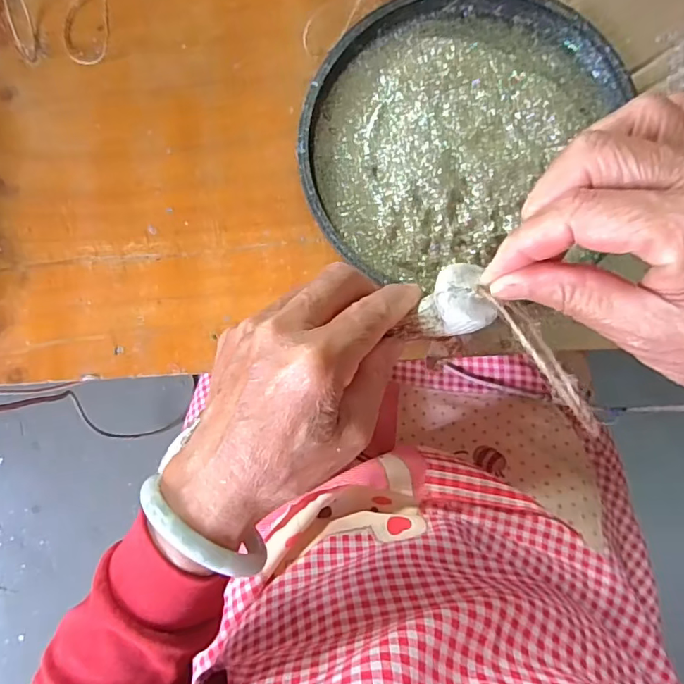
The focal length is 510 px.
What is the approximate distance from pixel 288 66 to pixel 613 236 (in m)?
0.292

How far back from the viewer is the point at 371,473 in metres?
0.411

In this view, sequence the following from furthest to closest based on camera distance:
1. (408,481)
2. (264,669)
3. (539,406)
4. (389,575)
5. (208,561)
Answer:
(539,406) > (408,481) > (389,575) > (264,669) > (208,561)

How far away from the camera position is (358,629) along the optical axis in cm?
28.9

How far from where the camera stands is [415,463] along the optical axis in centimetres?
43.1

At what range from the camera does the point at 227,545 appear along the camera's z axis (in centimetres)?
22.2

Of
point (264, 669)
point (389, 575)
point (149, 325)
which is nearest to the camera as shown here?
point (264, 669)

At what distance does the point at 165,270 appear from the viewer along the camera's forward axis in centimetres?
36.8

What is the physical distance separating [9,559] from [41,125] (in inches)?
35.59

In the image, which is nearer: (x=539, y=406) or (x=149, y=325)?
(x=149, y=325)

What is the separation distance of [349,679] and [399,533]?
158mm

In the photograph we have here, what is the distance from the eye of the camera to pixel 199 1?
1.262ft

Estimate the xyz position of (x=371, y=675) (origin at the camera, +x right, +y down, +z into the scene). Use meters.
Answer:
(0.011, 0.147, 0.227)

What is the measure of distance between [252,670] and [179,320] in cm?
22.8

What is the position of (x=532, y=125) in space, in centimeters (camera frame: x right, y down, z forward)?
(13.3, -15.6, 39.3)

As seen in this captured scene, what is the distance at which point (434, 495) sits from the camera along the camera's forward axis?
428mm

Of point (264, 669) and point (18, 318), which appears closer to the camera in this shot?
point (264, 669)

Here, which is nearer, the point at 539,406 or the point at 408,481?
the point at 408,481

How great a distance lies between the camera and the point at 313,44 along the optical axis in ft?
1.262

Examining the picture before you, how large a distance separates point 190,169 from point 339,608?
0.320 meters

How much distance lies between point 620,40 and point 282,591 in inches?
18.08

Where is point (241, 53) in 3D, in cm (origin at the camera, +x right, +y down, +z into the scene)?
(-7.9, -22.1, 38.3)

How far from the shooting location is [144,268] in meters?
0.367
